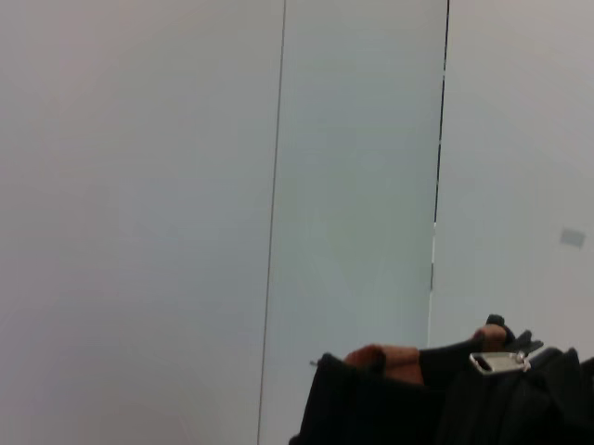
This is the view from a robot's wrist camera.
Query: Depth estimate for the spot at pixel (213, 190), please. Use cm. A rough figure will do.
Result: The spot at pixel (213, 190) sits about 52 cm away.
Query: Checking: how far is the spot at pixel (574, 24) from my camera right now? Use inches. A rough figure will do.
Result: About 32 in from the camera.
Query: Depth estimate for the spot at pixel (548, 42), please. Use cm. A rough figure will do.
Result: It's about 83 cm away.
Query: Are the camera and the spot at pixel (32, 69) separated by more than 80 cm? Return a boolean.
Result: false
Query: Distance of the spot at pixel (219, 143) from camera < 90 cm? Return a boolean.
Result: true
